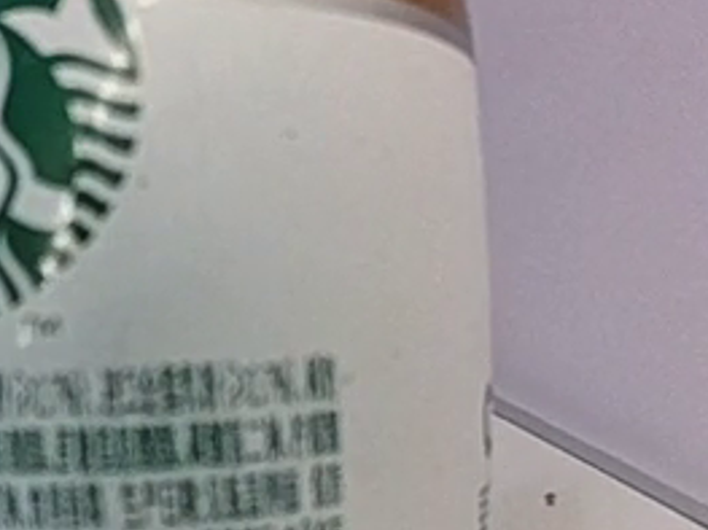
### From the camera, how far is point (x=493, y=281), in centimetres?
I'd estimate 87.3 centimetres.

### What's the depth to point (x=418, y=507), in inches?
Its depth is about 2.1 inches.

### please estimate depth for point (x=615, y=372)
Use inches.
Depth: 31.1 inches.

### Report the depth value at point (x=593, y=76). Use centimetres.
About 71.6 centimetres.

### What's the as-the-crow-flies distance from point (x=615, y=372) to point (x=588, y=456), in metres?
My estimate is 0.081 metres.

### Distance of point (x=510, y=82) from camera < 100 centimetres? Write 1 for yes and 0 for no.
1

